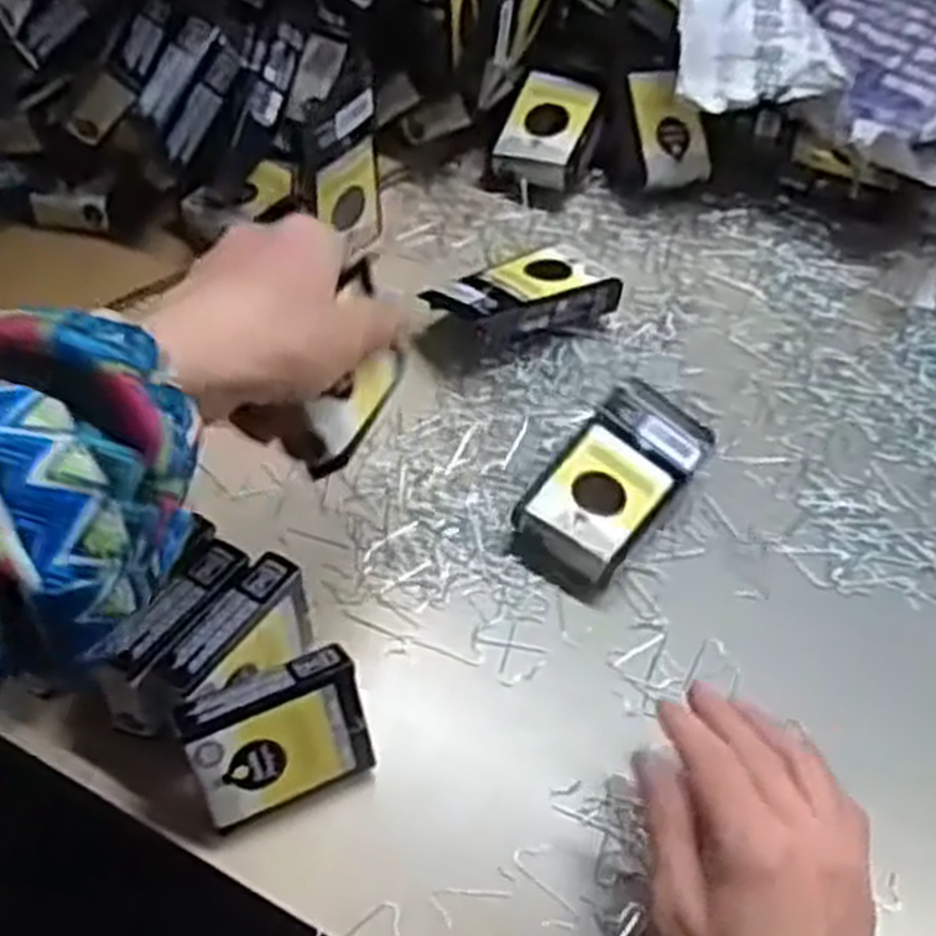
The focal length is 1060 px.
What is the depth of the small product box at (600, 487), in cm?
50.9
